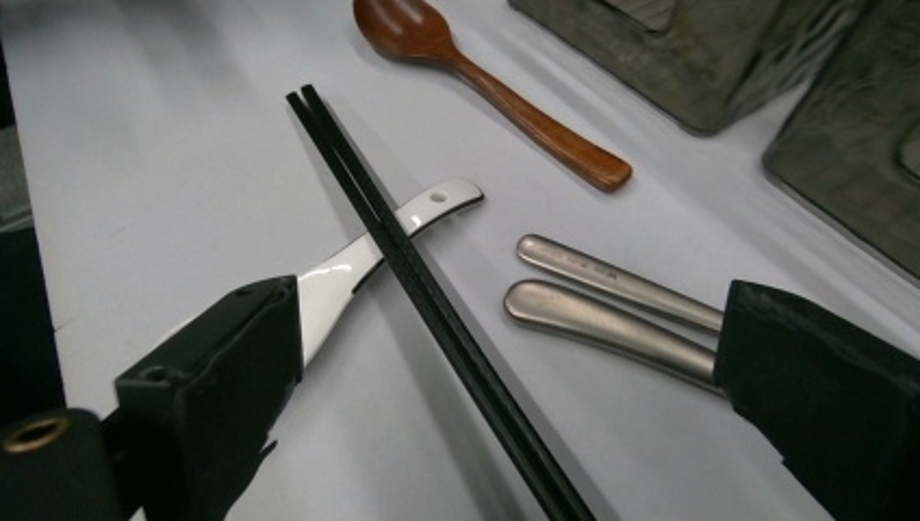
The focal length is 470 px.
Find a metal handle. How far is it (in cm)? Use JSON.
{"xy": [545, 305], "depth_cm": 16.2}
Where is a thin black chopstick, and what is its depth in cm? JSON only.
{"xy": [545, 476], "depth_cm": 13.4}
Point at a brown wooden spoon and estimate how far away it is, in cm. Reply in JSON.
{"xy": [404, 27], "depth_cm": 24.1}
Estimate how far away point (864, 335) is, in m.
0.070
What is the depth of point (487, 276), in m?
0.175
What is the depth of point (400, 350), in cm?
16.1
